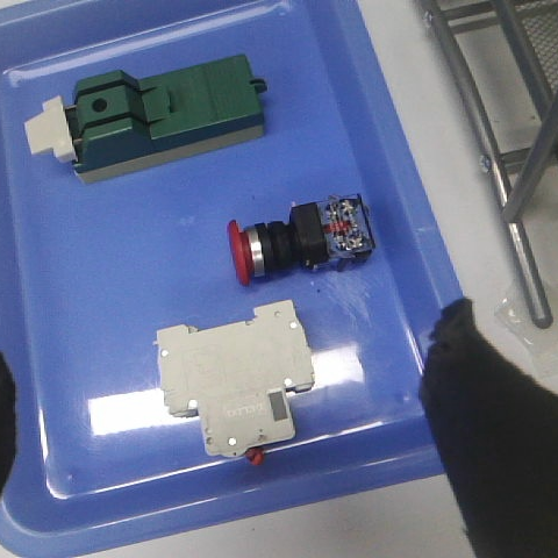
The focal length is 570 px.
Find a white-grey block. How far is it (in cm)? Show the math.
Position in the image: (235, 377)
Opposite edges: (165, 406), (313, 371)
Size in pixels = sqrt((313 - 165)^2 + (406 - 371)^2) = 152 px
Physical size: about 7.5 cm
Depth = focal length * physical size / size in pixels = 570 * 7.5 / 152 = 28.1 cm
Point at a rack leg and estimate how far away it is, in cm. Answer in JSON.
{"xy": [521, 236], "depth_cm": 31.4}
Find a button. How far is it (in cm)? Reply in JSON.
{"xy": [305, 238], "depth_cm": 30.5}
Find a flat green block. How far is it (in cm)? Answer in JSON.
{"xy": [159, 117], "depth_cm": 33.1}
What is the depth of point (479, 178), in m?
0.343
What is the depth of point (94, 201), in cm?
35.3
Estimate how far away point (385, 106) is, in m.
0.321
